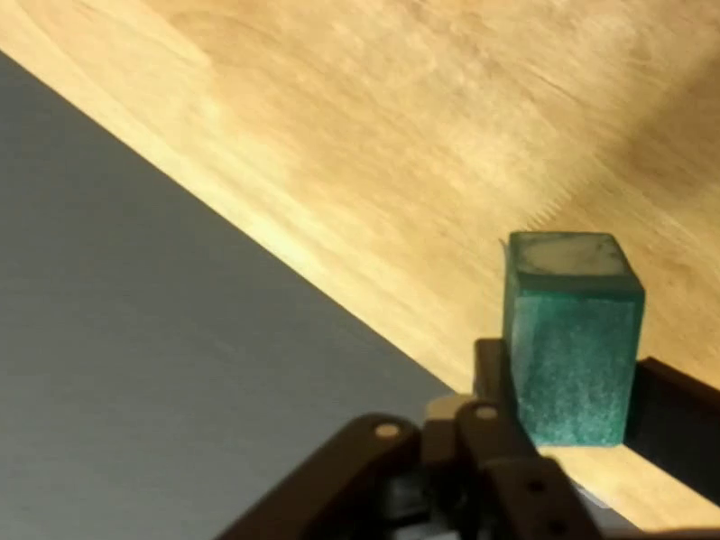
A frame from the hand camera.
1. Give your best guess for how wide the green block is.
Approximately 30 mm.
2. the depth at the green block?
The green block sits about 144 mm away.
